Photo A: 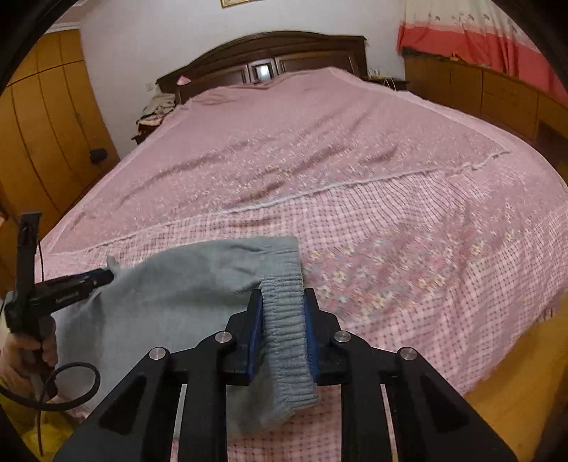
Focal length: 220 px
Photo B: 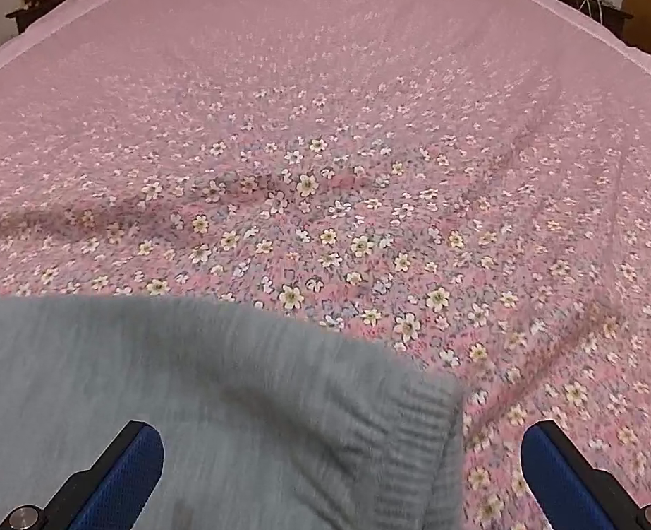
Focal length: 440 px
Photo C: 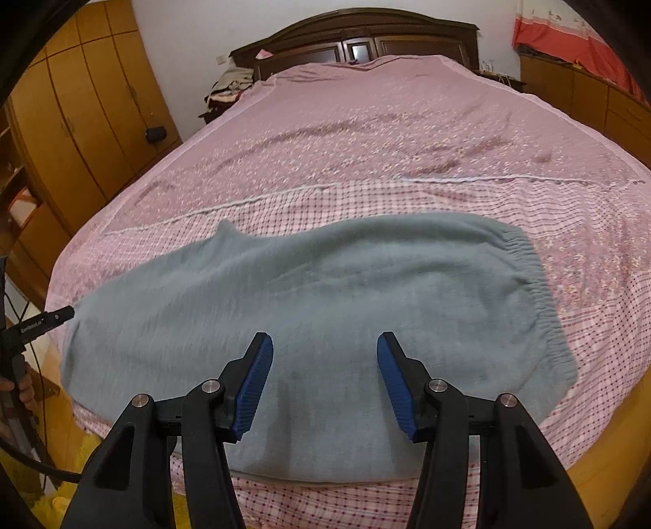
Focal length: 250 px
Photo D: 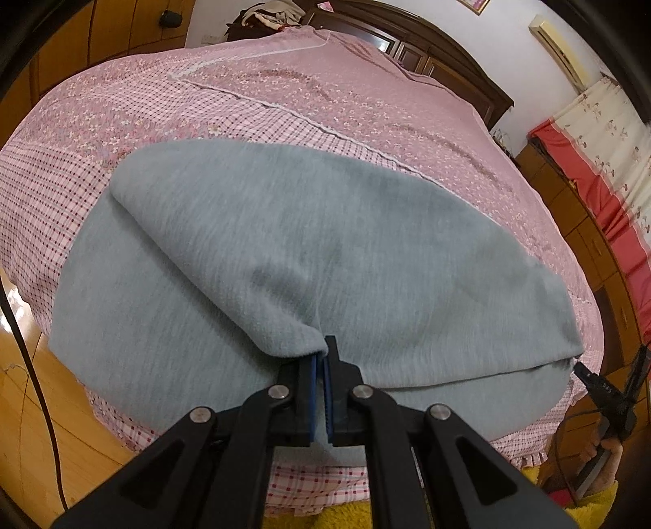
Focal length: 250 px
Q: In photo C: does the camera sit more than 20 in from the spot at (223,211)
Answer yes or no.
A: No
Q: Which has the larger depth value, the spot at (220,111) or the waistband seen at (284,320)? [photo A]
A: The spot at (220,111)
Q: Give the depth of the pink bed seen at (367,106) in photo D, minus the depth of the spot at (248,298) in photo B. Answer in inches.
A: 5.1 in
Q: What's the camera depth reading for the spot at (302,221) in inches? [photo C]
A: 9.2 in
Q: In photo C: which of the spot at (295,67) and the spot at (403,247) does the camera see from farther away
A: The spot at (295,67)
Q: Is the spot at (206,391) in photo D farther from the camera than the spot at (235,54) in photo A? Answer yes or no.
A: No
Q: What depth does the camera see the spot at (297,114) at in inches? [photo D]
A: 9.0 in
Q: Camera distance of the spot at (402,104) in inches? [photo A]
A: 21.7 in
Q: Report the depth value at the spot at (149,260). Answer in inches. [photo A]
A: 7.8 in
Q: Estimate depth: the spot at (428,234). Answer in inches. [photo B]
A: 8.7 in
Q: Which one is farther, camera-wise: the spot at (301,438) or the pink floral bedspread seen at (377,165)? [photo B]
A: The pink floral bedspread seen at (377,165)
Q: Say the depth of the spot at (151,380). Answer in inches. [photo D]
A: 3.7 in
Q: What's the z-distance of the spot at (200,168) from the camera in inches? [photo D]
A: 5.7 in
